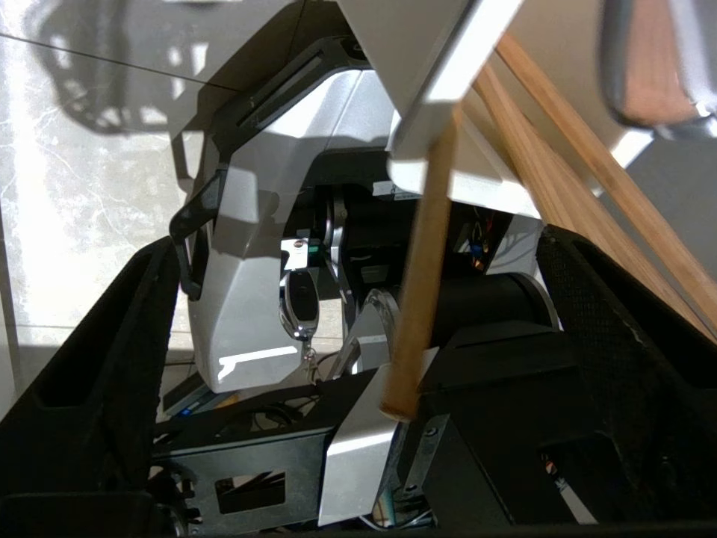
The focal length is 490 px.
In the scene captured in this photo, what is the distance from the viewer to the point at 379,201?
66.7 cm

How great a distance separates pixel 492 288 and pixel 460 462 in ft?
0.65

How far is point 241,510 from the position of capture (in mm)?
381

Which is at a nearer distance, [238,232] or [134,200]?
[238,232]

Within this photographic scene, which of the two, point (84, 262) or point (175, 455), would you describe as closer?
point (175, 455)

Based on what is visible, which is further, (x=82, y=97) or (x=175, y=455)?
(x=82, y=97)

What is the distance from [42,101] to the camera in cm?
65.5

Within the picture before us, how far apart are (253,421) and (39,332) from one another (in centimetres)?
86.2

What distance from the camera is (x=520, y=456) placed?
35.3cm

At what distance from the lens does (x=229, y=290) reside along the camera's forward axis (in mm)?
629

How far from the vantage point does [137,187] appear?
2.552 ft

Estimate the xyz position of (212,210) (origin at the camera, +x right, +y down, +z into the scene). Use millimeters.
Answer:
(-177, -70, 570)

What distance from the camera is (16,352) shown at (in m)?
0.97

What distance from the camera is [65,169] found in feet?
2.38

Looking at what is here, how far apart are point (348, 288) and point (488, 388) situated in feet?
1.13

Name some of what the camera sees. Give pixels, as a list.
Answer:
- light wooden chopsticks [423,300]

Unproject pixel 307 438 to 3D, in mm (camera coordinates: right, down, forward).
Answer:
(-37, 118, 336)

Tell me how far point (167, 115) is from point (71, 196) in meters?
0.22
